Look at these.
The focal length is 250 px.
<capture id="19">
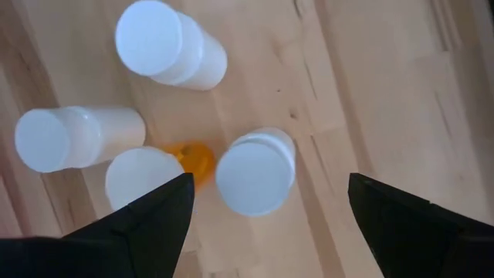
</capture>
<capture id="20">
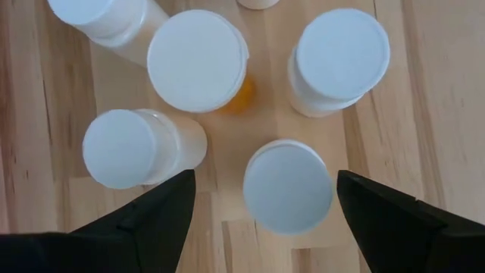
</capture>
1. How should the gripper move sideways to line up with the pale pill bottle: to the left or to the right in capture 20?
right
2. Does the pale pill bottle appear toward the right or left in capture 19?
left
